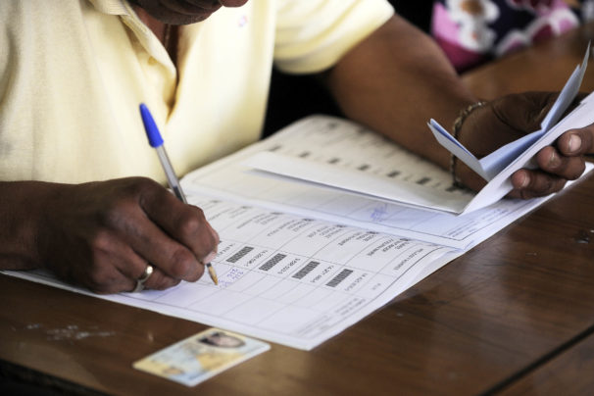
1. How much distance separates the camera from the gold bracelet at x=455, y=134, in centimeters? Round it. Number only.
90
